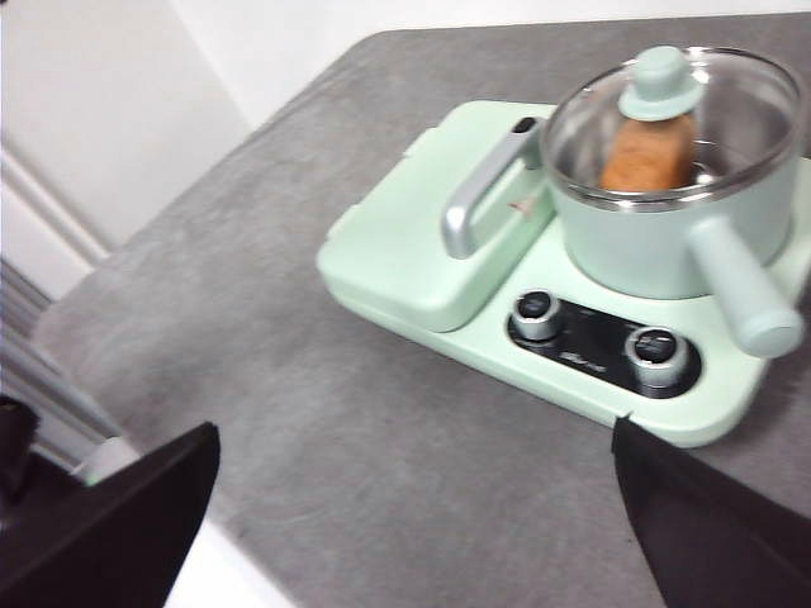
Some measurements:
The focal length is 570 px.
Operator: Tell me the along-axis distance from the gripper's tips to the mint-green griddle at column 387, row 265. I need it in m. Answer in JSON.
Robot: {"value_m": 0.341}
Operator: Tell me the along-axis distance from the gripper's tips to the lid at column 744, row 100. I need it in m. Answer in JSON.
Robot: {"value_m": 0.292}
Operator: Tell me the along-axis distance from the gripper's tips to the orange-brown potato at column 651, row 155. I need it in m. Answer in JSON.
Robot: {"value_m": 0.268}
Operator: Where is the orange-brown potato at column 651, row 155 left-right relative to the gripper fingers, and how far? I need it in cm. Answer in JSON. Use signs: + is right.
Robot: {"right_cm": 14.9}
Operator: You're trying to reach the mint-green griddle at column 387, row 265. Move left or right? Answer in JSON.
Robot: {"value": "left"}
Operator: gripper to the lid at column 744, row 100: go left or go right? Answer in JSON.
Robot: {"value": "right"}
